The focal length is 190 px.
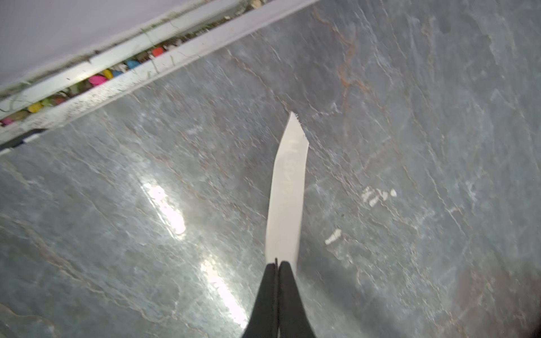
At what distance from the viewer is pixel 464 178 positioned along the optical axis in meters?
0.196

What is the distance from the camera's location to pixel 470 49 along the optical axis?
6.80 inches

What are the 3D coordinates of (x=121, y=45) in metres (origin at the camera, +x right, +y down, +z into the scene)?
(-0.114, -0.085, 0.142)

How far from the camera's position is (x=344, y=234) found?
0.570 ft

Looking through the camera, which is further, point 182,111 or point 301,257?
point 301,257

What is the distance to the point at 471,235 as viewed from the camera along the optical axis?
0.213m

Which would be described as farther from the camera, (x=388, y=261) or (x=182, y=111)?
(x=388, y=261)

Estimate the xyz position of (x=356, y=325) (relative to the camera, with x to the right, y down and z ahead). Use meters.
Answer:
(0.084, 0.153, 0.195)

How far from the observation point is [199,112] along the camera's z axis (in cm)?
13.1

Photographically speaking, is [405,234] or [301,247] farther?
[405,234]

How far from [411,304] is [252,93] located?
0.263 metres

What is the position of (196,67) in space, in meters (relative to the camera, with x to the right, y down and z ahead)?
(-0.052, -0.062, 0.127)

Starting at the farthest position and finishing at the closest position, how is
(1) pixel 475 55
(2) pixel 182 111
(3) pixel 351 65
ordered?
(1) pixel 475 55 → (3) pixel 351 65 → (2) pixel 182 111

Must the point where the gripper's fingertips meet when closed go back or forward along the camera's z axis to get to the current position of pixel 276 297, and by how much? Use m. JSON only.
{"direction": "back", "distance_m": 0.022}

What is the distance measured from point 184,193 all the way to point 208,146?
0.037m

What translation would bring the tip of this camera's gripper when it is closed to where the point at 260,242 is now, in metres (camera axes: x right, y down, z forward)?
(-0.010, 0.007, 0.062)

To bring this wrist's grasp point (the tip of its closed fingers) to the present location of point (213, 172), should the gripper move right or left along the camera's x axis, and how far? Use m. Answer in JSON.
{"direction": "left", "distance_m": 0.044}

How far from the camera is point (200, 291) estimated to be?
152mm

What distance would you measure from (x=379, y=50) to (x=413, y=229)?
16.2 centimetres

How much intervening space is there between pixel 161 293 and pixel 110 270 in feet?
0.126

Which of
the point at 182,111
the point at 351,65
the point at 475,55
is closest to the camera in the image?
the point at 182,111

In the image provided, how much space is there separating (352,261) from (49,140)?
24.3 centimetres

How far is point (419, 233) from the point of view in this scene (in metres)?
0.194

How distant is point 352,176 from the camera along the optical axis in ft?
0.545

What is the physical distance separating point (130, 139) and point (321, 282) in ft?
0.620

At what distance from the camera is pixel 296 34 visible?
0.137 m

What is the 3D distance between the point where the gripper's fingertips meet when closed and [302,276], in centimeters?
9.2
